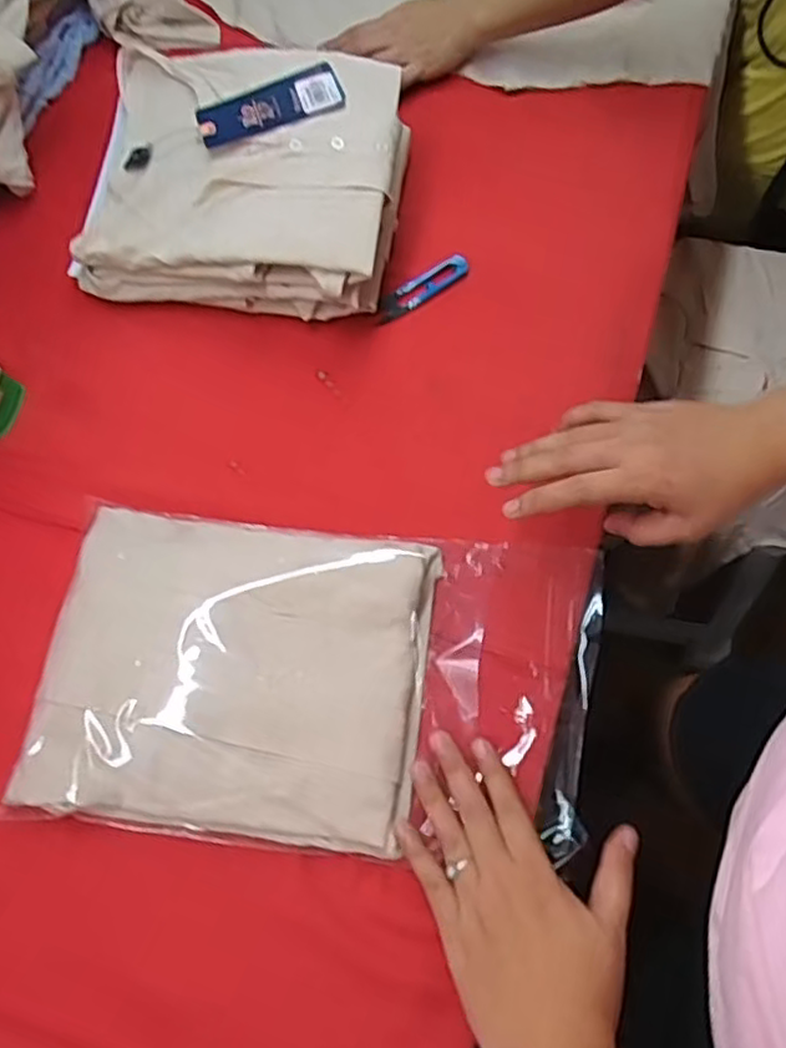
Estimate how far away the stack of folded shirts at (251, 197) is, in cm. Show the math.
Edges: (95, 186), (402, 186)
Actual size ≈ 26.4 cm
Size in pixels = 402 - 95 = 307 px
Focal length ≈ 730 px
Distance = focal length · actual size / size in pixels = 730 · 26.4 / 307 = 62.8 cm
